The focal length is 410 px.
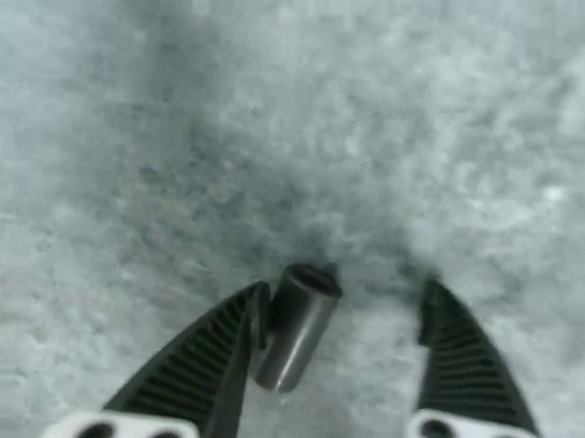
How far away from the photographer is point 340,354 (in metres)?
0.127

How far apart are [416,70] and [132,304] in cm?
11.4

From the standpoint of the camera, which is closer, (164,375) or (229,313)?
(164,375)

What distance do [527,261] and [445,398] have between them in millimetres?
47

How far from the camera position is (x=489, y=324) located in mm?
117

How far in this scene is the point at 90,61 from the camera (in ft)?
0.409

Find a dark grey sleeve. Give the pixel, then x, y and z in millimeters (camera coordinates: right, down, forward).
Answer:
[298, 324], at (-1, 29, 115)

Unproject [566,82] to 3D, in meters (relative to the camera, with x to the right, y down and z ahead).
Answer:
(0.064, -0.033, 0.100)

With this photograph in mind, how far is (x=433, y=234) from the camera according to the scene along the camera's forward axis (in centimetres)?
11.4

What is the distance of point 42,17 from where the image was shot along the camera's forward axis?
12.6 cm

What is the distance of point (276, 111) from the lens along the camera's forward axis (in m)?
0.116

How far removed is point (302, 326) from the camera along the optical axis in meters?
0.115

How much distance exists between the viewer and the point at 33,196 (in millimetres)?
140

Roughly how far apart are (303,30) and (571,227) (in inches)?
3.41

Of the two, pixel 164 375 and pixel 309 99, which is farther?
pixel 309 99

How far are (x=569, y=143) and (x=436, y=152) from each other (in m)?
0.032

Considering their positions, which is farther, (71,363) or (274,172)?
(71,363)

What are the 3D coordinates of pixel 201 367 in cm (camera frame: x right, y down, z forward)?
(-2.2, 3.2, 9.1)
